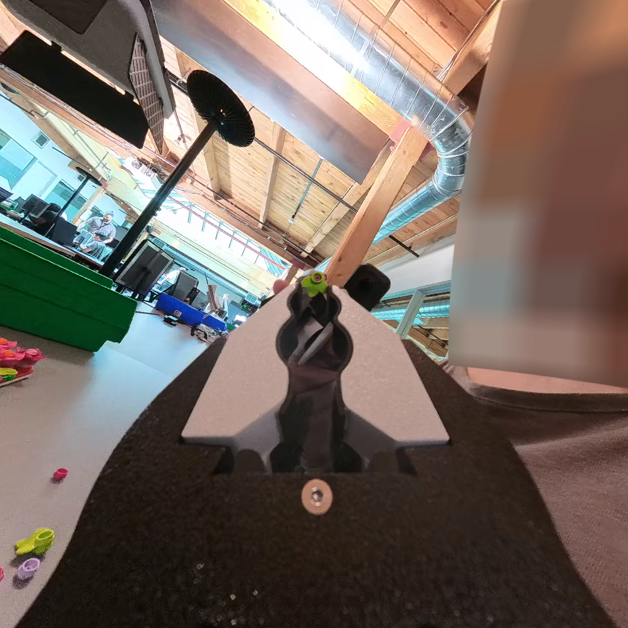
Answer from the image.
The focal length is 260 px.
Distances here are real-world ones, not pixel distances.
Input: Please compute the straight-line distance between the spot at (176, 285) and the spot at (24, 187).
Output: 4.88 meters
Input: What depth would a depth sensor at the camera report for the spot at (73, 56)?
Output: Roughly 0.47 meters from the viewpoint.
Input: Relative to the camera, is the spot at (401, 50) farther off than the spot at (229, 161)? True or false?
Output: false
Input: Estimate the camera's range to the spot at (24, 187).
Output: Approximately 4.80 meters.
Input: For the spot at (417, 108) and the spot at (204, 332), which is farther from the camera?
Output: The spot at (417, 108) is further.
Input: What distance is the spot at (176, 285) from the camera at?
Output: 2.65 meters.
